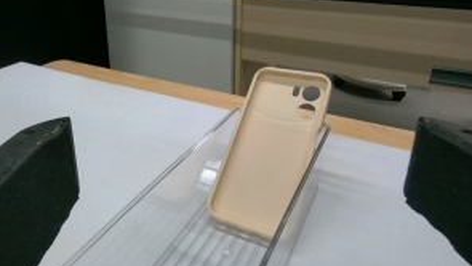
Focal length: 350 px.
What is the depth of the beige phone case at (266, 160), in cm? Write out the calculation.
Physical size ≈ 16.8 cm
Edges: (242, 227), (299, 71)
Apparent size = √((299 - 242)² + (227 - 71)²) = 166 px
Distance from the camera = focal length × physical size / apparent size = 350 × 16.8 / 166 = 35.4 cm
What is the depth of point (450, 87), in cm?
128.0
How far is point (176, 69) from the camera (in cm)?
185.0
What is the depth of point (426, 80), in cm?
131.5
